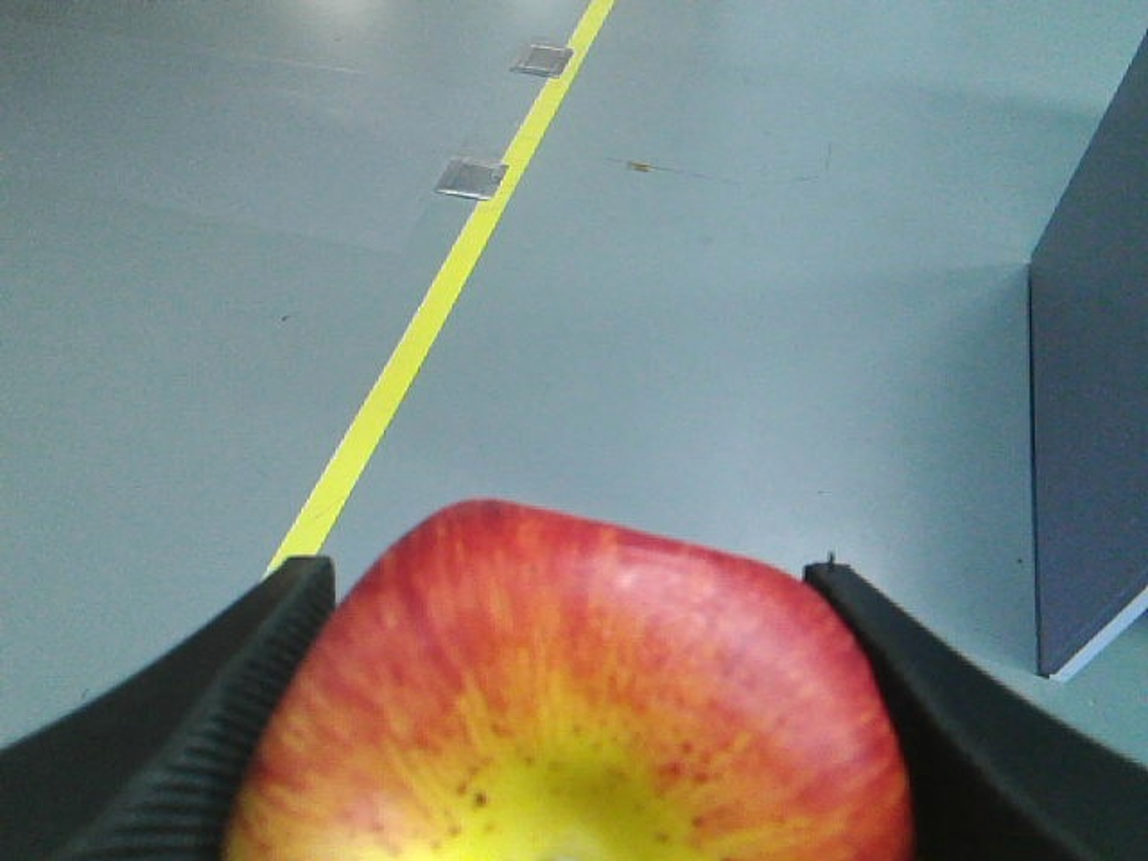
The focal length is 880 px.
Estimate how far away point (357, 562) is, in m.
1.258
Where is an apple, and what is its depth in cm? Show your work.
Location: (540, 686)
Edge pixels: (293, 680), (872, 680)
Apparent size = 872 - 293 = 579 px
Physical size ≈ 6.3 cm
Distance = focal length × physical size / apparent size = 880 × 6.3 / 579 = 9.6 cm
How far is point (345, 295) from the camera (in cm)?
160.0
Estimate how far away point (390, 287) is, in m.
1.611
